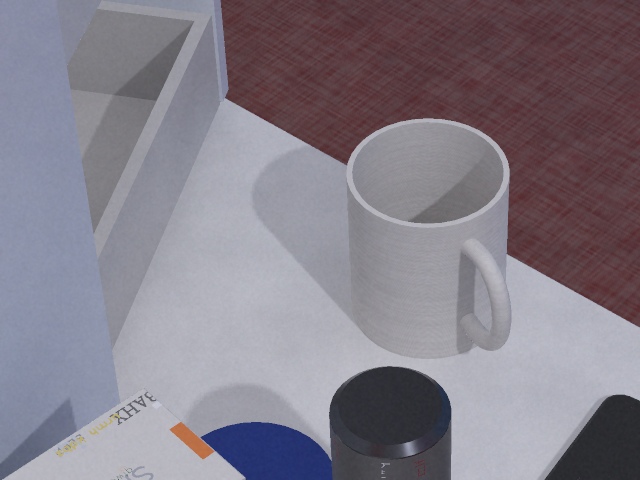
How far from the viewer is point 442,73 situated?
258.1 centimetres

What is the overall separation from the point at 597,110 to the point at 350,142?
31.0cm

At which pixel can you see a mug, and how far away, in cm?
[432, 264], 103.0 cm

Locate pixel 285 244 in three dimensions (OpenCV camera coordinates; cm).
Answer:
(-1.9, 0.3, 114.6)

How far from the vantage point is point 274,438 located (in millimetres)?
1038

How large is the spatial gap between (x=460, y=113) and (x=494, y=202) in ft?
4.95

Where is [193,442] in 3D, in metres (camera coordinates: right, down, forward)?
(-0.052, 0.084, 0.840)

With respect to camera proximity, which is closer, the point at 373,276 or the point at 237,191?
the point at 373,276

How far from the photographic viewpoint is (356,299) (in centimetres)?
108.5

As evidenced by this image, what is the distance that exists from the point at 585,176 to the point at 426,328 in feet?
4.59

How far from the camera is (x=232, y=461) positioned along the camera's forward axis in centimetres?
102.8

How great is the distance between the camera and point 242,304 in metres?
1.11

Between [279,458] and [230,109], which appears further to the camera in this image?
[230,109]

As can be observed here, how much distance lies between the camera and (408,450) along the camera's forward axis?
33.97 inches

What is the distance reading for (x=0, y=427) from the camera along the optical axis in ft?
2.84

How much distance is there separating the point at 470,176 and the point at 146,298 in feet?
0.63

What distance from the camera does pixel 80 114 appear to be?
121.2 cm

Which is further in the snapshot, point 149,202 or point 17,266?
point 149,202
